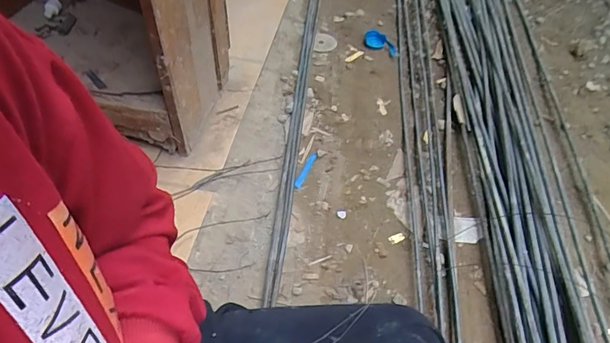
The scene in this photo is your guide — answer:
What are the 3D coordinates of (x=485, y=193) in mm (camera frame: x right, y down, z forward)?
(339, 42, 803)

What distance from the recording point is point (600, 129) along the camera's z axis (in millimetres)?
949

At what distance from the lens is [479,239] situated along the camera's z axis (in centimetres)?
75.9

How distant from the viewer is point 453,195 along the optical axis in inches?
32.51

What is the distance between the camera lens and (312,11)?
133.6cm

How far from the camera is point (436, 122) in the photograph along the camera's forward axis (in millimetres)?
949

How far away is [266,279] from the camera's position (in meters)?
0.69

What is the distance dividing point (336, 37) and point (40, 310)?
113.4cm

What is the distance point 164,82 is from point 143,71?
1.080ft

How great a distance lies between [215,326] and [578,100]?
3.216 feet

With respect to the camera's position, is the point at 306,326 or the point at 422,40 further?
the point at 422,40

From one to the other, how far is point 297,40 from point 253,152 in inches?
21.40

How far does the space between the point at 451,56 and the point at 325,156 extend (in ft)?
1.48

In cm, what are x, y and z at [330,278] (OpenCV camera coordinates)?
(4.2, 17.9, 70.9)

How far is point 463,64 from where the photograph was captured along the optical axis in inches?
40.01

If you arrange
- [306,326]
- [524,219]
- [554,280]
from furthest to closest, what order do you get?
[524,219], [554,280], [306,326]

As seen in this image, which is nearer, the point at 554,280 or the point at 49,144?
the point at 49,144

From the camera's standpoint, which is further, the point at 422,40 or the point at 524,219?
the point at 422,40

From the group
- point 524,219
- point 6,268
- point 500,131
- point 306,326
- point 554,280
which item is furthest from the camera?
point 500,131

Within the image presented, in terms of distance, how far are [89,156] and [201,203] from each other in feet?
1.64

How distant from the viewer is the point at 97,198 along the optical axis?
25.4 centimetres

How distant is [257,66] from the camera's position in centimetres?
103.6

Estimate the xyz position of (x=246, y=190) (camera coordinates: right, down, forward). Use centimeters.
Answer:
(-10.9, 3.6, 80.1)
